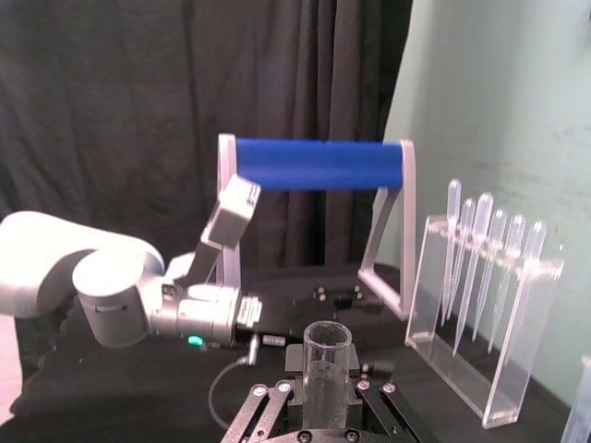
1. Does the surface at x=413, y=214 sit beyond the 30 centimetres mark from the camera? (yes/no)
Yes
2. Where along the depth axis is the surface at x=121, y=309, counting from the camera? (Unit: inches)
12.6 inches
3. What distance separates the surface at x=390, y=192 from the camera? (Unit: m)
0.609 metres
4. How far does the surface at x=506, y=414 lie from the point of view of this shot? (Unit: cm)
39.3 centimetres
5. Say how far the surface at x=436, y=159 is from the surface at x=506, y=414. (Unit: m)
0.822 metres
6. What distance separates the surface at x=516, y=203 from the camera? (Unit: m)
0.805 metres
